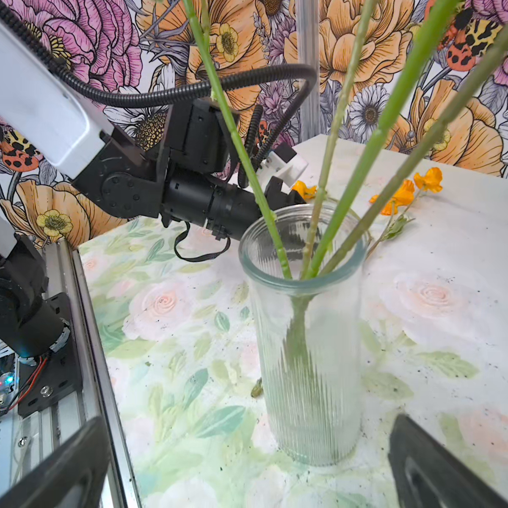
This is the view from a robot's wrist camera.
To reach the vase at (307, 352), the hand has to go right.
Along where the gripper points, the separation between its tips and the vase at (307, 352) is 6.8 cm.
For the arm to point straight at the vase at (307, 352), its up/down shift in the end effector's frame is 2.9 cm down.
